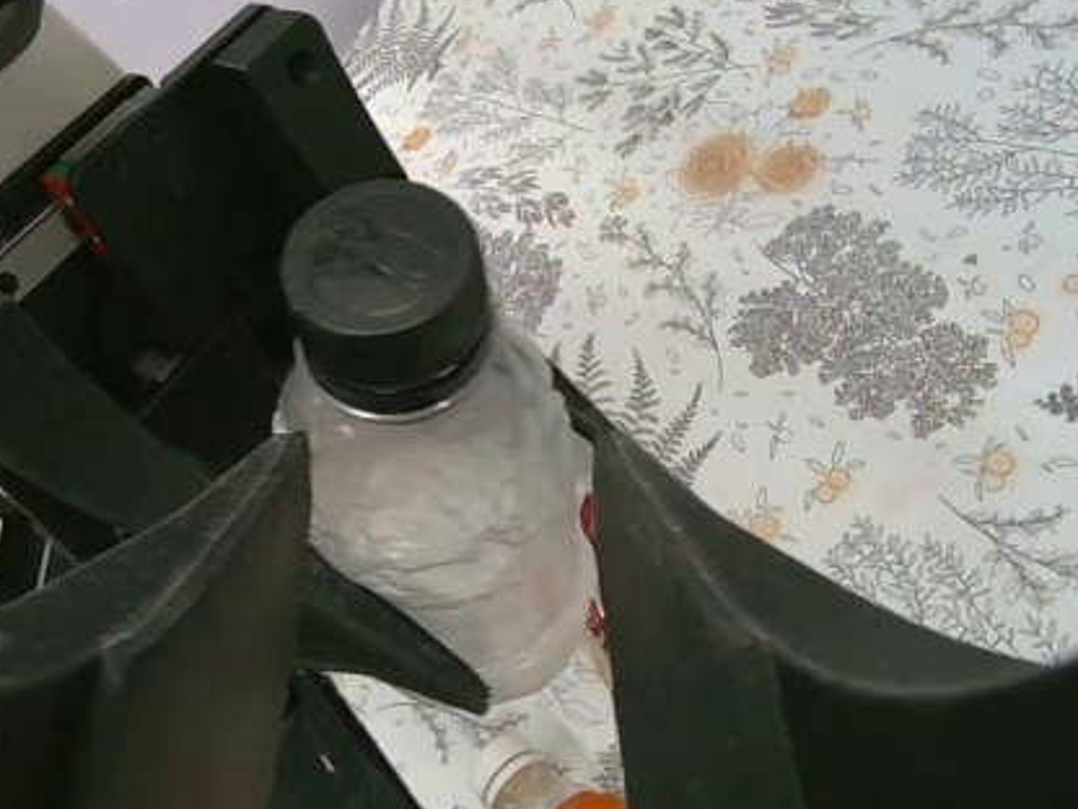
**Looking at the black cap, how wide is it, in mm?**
28 millimetres

